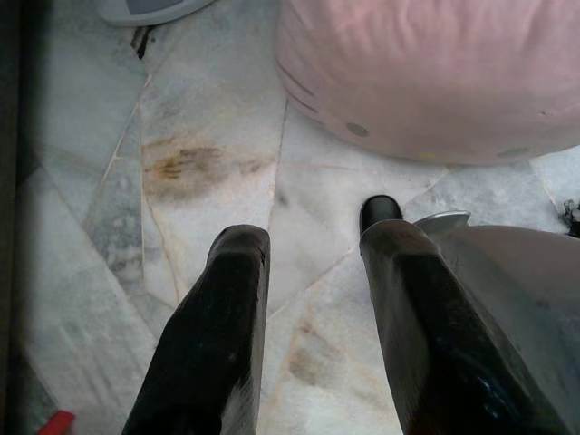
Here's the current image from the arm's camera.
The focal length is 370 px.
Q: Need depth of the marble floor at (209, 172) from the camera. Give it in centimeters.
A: Looks like 65.9 cm.
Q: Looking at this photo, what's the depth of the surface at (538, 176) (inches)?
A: About 22.2 in.
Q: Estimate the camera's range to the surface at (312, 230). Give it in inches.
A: Somewhere near 25.0 in.
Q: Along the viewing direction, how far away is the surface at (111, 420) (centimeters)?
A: It's roughly 74.1 cm from the lens.
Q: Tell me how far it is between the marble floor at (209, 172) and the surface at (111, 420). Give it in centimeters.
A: 54.3 cm
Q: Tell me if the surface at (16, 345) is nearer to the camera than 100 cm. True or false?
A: true
